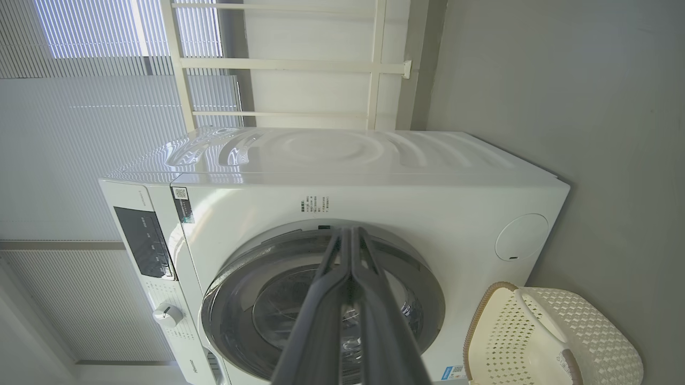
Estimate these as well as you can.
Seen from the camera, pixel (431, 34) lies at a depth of 93.7 cm.
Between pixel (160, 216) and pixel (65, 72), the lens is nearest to pixel (160, 216).
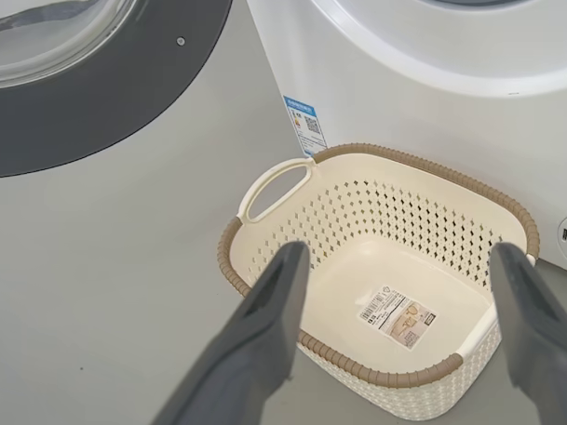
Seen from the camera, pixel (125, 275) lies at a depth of 69.3 cm.
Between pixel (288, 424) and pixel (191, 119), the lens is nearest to pixel (288, 424).
